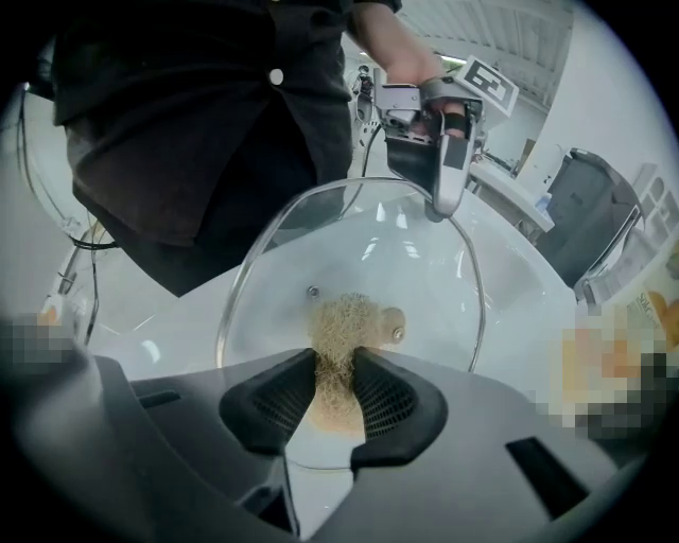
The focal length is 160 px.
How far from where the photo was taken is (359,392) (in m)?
0.092

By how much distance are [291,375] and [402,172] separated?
0.679ft

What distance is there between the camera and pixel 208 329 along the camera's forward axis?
0.103 m

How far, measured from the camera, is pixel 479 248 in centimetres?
22.7

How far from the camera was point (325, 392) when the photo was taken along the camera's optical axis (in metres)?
0.096

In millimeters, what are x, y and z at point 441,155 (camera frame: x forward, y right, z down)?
(112, 95, -103)

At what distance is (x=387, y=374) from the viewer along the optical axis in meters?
0.067

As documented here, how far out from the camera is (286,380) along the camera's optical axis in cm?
6.8

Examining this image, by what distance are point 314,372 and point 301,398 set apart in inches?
0.73

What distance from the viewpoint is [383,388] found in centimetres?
6.9

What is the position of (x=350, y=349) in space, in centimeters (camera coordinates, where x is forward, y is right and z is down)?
(9.7, 0.9, 5.3)

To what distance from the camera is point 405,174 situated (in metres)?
0.155

